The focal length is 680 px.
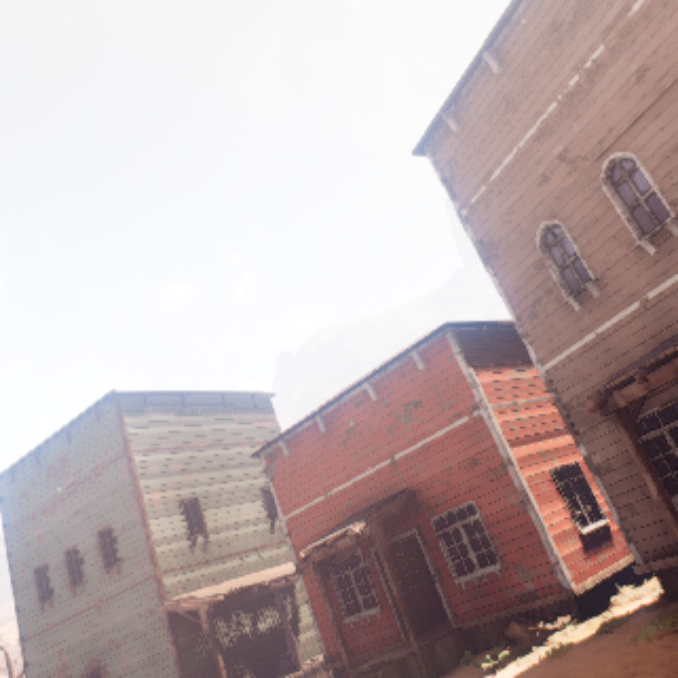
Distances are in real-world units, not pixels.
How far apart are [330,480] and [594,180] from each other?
1082cm

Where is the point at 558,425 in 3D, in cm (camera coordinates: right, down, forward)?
(550, 211, 1731)

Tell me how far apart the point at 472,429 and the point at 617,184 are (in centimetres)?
651

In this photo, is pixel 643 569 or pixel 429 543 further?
pixel 429 543

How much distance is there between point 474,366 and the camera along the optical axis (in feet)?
52.9

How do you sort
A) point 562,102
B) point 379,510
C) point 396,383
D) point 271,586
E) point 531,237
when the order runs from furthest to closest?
point 271,586
point 396,383
point 379,510
point 531,237
point 562,102

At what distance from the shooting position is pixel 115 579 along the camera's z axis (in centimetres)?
2257

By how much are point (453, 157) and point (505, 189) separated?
1.87m

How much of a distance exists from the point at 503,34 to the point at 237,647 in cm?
1961

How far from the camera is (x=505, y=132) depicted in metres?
13.9

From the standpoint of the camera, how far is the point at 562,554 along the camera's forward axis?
14696 mm

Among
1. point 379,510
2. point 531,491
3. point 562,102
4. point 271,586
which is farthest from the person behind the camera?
point 271,586

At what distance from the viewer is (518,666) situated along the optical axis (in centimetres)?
1264

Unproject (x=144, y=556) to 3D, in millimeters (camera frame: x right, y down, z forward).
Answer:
(-6152, 6788, 21828)

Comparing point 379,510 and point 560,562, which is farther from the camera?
point 379,510

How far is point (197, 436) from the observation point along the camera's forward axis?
83.6 feet

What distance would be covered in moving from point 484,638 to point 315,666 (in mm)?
8180

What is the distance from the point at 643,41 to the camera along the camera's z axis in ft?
35.5

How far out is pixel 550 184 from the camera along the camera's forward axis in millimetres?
13122

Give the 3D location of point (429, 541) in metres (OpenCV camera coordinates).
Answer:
(2.18, 4.82, 16.78)

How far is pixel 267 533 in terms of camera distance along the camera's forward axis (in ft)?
85.0

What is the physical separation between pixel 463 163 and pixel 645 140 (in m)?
4.67

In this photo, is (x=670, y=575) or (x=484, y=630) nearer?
(x=670, y=575)
